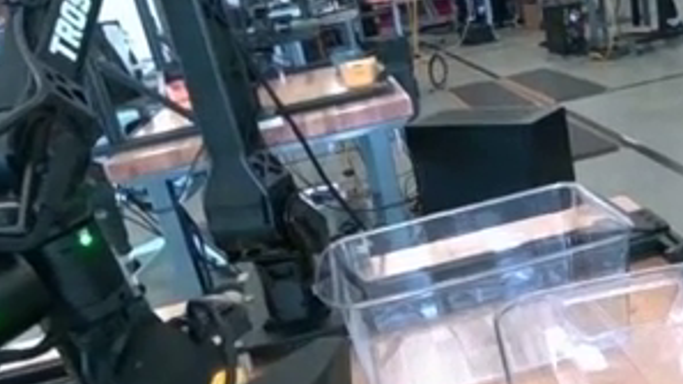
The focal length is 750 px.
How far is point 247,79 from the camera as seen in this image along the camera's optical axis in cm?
65.4

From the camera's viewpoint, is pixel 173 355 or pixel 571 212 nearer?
pixel 173 355

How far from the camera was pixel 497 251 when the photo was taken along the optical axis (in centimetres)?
68.8

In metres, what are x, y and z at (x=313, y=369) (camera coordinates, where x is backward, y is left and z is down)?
(-0.091, 0.003, 0.022)

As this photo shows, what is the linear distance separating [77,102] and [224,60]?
0.18 meters

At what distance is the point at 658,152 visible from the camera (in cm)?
340.3

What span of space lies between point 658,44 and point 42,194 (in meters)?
5.48

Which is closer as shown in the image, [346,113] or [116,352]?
[116,352]

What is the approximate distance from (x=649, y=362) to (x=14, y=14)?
48.0cm

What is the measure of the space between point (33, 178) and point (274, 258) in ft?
0.91

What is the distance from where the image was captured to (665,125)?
12.436 feet

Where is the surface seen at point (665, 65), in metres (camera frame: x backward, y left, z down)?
(-4.914, -2.252, -0.890)

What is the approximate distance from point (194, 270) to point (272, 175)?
148.6 centimetres

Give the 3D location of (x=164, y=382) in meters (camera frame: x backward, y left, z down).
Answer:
(-0.487, 0.108, 0.121)

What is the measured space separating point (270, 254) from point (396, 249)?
0.11m

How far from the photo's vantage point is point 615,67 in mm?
5069

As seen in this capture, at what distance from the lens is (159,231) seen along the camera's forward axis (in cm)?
204.1

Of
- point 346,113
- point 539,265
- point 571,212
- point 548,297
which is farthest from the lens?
point 346,113

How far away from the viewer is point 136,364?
480 mm

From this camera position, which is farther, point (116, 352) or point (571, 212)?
point (571, 212)

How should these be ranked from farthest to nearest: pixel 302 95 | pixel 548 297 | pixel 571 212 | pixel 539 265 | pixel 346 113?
pixel 302 95 > pixel 346 113 > pixel 571 212 > pixel 539 265 > pixel 548 297

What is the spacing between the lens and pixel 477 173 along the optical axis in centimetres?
258.5

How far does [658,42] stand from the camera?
16.972 ft
